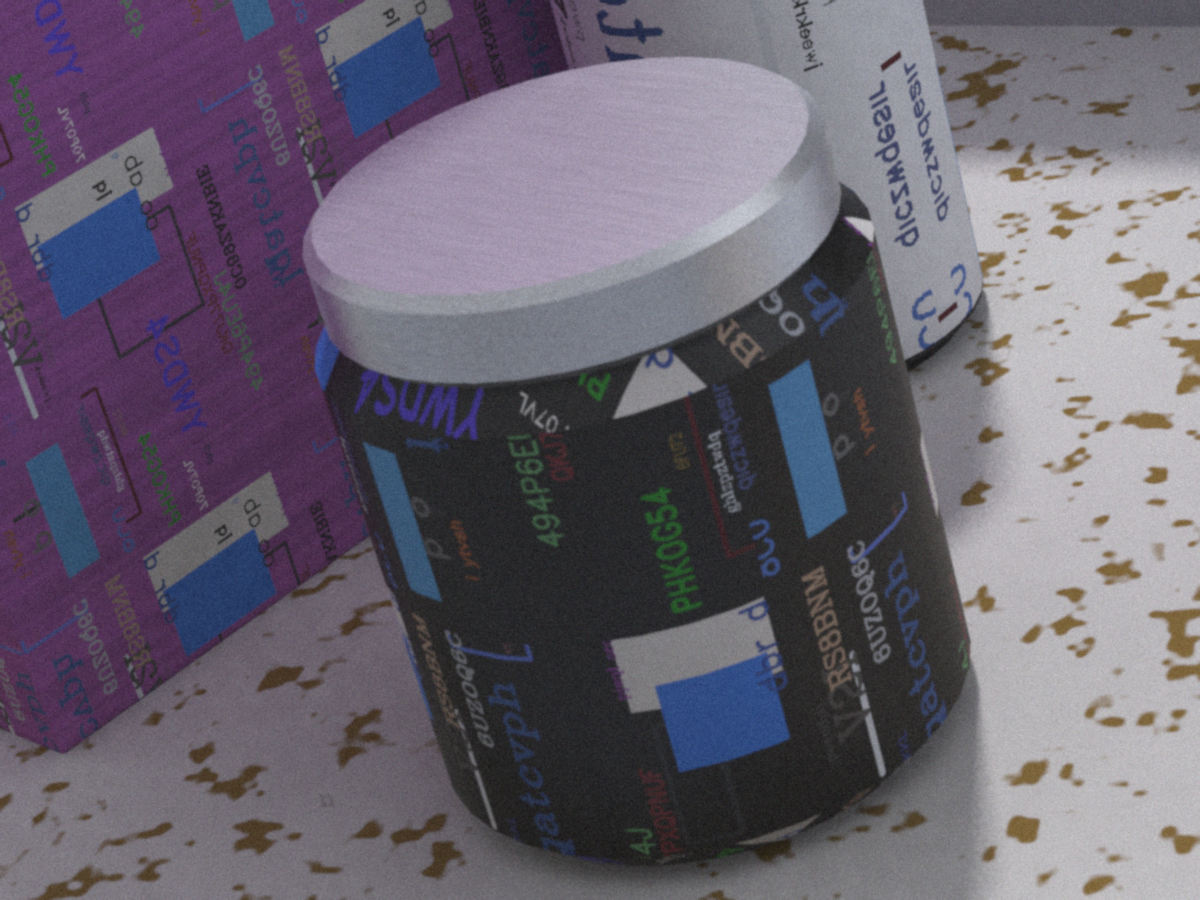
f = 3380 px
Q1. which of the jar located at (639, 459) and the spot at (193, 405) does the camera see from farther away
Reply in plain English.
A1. Of the jar located at (639, 459) and the spot at (193, 405), the more remote from the camera is the spot at (193, 405).

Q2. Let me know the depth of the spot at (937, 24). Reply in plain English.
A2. The camera sees the spot at (937, 24) at a depth of 76.9 centimeters.

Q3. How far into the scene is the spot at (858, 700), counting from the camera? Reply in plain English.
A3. The estimated depth of the spot at (858, 700) from the camera is 49.9 centimeters.

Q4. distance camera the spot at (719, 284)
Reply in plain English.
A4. The spot at (719, 284) appears at a camera distance of 46.8 centimeters.

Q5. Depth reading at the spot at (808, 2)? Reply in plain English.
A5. From the look of it, the spot at (808, 2) is 58.8 centimeters from the camera.

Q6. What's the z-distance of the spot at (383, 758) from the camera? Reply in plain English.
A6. The camera is separated from the spot at (383, 758) by 55.8 centimeters.

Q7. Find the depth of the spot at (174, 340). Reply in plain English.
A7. The spot at (174, 340) lies at roughly 58.4 centimeters from the camera.

